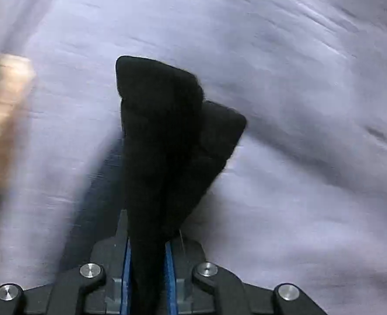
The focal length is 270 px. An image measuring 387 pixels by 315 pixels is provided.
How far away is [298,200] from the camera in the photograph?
0.14 metres

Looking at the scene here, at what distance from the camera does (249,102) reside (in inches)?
6.68

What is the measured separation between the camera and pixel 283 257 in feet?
0.46

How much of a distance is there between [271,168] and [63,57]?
30.9 cm

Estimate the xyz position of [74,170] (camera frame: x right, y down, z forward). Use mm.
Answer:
(-121, 14, 254)

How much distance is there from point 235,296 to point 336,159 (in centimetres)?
9.9

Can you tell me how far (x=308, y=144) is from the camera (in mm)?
144

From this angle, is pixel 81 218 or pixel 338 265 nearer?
pixel 338 265

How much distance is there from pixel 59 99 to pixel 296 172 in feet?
0.92

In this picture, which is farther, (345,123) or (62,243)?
(62,243)

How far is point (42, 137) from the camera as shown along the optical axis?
30.6 centimetres

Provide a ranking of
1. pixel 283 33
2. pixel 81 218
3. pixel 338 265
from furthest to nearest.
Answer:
pixel 81 218
pixel 283 33
pixel 338 265

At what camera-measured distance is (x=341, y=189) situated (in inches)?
5.01

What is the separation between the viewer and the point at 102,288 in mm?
71

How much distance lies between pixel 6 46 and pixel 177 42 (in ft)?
2.03

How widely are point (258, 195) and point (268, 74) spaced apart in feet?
0.25

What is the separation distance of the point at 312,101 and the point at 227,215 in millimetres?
85

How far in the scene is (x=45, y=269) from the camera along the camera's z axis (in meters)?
0.26

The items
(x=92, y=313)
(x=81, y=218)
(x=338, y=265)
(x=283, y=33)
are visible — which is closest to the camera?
(x=92, y=313)

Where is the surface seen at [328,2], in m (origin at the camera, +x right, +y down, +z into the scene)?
(0.093, -0.097, 0.136)

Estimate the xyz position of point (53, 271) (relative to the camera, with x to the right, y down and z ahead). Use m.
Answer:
(-0.150, 0.131, 0.249)

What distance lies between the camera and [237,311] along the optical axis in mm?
62
